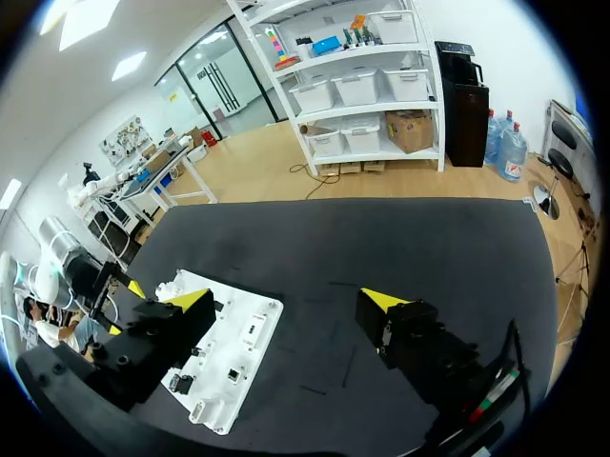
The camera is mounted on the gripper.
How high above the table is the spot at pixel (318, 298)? 0.0cm
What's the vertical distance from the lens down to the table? 27.1cm
